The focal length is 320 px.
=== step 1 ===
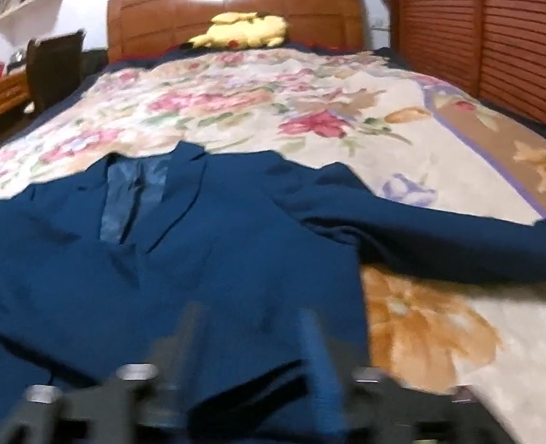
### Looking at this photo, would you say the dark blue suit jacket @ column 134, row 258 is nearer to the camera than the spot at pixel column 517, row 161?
Yes

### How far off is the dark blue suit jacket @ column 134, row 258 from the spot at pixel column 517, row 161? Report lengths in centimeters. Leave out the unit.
49.6

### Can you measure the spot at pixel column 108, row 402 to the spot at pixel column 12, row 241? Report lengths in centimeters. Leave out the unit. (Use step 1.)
31.8

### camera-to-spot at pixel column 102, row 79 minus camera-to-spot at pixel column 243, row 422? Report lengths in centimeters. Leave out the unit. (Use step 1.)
118.5

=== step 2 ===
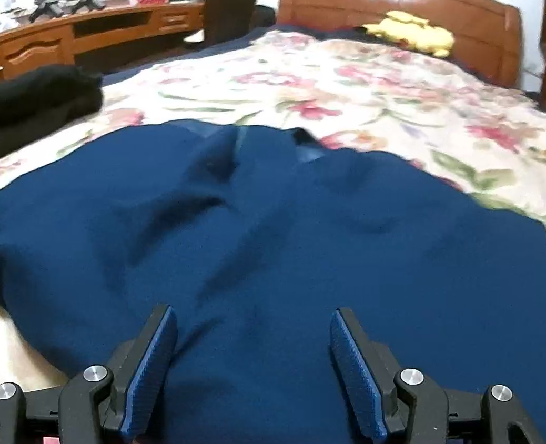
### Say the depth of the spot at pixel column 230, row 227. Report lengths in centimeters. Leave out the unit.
20.0

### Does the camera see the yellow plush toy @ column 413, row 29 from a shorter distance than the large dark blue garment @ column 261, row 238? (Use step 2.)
No

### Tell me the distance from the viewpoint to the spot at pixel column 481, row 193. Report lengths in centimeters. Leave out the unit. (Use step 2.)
33.9

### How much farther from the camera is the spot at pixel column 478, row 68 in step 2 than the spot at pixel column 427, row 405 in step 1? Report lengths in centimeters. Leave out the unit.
131.4

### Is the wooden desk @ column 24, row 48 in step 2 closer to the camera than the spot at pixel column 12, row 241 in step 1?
No

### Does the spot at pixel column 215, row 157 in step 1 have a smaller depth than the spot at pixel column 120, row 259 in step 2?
No

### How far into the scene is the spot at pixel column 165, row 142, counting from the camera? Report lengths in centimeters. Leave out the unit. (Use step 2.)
30.2

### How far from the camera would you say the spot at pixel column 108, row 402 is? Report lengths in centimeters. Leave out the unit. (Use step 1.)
5.8

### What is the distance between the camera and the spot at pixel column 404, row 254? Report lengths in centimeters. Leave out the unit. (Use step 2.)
19.7

